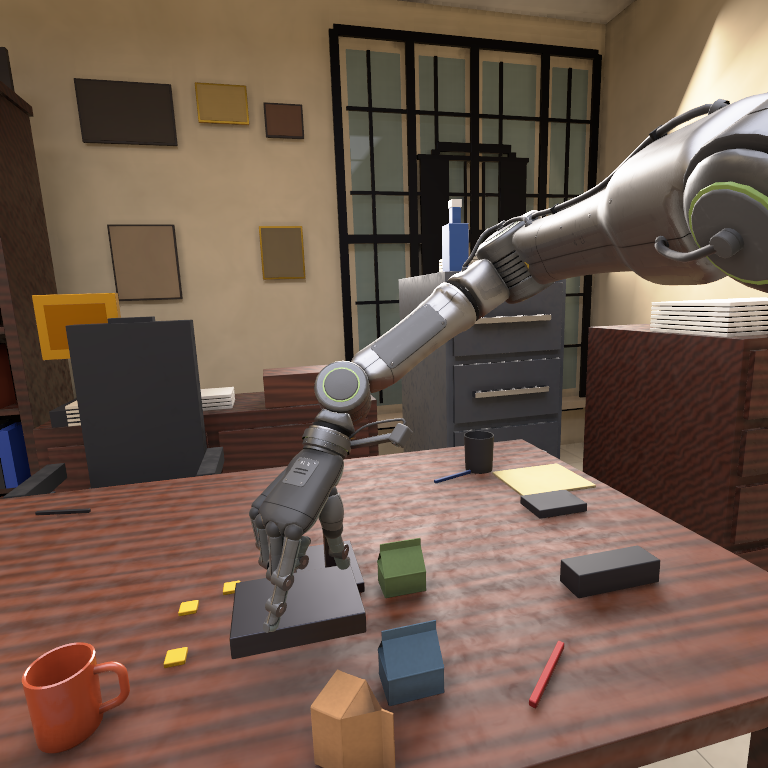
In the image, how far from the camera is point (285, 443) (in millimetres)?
2158

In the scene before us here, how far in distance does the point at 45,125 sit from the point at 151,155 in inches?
22.63

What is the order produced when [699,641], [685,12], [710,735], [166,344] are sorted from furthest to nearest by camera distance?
[685,12] > [166,344] > [699,641] > [710,735]

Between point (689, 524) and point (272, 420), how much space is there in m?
1.789

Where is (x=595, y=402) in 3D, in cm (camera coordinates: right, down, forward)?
(105.8, 9.3, 233.9)

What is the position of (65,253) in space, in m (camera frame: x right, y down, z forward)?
(-1.956, -0.801, 2.871)

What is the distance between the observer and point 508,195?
3387 millimetres

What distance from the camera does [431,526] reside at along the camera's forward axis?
43.15 inches

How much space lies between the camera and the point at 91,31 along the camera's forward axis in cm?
271.6

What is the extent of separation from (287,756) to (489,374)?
1694mm

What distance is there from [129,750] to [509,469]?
112.3 centimetres

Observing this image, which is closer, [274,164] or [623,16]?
[274,164]

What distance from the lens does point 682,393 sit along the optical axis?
72.26 inches

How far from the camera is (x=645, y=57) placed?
10.235 feet

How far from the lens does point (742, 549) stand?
1.745 m

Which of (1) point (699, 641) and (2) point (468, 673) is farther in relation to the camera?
(1) point (699, 641)

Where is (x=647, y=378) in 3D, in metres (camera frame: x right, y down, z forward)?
(1.128, -0.024, 2.001)

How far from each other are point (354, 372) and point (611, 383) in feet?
6.418

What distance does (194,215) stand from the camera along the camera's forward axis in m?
3.005

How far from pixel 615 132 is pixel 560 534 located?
3.489 meters

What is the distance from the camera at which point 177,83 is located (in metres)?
2.861

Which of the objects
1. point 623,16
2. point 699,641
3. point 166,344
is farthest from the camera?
point 623,16

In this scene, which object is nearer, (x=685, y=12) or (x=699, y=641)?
(x=699, y=641)
